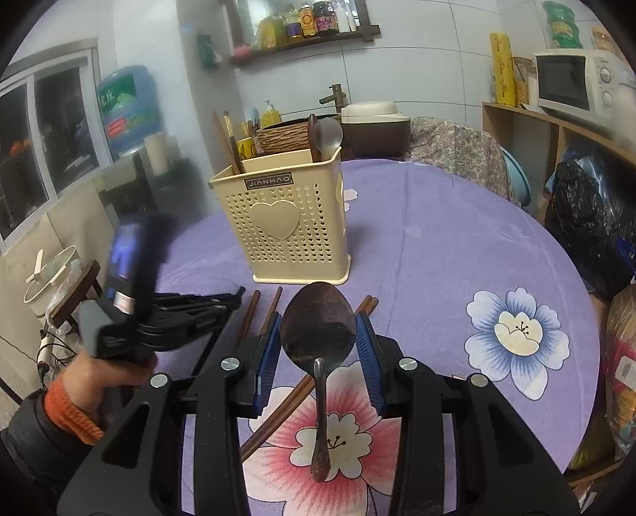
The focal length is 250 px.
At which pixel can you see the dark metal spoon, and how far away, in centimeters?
(318,326), 11.0 centimeters

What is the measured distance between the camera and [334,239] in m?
0.27

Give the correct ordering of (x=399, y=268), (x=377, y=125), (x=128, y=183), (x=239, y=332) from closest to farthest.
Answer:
(x=239, y=332) → (x=399, y=268) → (x=377, y=125) → (x=128, y=183)

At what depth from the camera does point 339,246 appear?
27.6 centimetres

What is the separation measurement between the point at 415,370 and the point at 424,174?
0.55 m

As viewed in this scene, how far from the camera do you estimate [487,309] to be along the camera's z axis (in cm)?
22.2

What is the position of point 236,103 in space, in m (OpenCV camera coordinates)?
(-0.444, -0.826, 1.075)

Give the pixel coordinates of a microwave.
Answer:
(576,83)

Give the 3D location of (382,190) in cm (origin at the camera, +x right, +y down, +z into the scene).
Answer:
(13.6, -14.0, 49.5)

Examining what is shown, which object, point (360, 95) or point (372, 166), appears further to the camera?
point (360, 95)

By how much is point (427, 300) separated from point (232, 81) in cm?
138.1

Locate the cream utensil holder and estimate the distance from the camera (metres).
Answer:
(292, 222), 0.259 metres

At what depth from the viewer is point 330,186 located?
0.745 ft

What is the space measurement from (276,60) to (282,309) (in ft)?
4.18

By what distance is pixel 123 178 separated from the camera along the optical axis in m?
0.74

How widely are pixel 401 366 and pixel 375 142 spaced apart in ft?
2.53

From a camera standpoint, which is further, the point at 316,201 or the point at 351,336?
the point at 316,201

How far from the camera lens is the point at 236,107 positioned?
3.569 ft

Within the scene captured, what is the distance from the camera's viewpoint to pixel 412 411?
0.181ft

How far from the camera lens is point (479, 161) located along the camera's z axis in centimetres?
65.8
